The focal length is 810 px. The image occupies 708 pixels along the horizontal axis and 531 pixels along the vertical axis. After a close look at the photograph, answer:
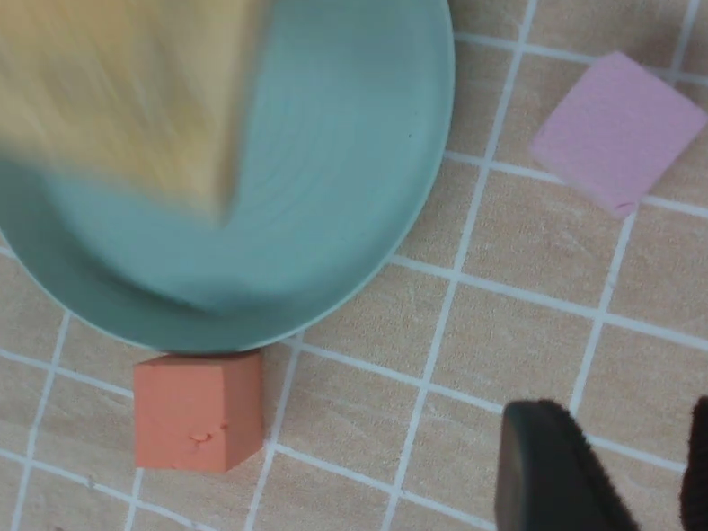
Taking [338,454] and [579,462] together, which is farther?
[338,454]

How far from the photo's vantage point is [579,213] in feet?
0.892

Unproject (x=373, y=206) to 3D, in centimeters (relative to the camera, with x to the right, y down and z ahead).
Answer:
(0.7, -2.1, 28.6)

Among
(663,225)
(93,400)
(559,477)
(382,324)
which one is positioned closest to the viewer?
(559,477)

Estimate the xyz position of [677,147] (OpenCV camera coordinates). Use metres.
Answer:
(0.089, -0.033, 0.233)

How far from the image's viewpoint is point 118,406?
0.315 meters

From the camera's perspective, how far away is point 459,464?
283 mm

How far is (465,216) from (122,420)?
154 millimetres

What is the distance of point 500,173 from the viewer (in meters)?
0.278

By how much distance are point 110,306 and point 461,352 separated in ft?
0.419

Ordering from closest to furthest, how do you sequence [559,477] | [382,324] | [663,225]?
[559,477], [663,225], [382,324]

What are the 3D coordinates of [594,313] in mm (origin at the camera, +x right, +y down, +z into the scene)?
(78, 15, 271)

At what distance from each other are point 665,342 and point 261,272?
0.137 metres

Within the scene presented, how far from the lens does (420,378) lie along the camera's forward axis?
286mm

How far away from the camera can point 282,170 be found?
296mm

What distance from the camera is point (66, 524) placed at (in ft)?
1.054

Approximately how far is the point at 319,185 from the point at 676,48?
0.123 metres

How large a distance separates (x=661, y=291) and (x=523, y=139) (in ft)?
0.215

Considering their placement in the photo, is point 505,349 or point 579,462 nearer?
point 579,462

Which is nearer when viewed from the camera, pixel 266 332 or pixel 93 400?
pixel 266 332

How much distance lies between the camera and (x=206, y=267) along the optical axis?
11.95 inches

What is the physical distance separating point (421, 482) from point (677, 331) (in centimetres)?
9.8

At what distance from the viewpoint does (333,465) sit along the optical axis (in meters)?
0.294
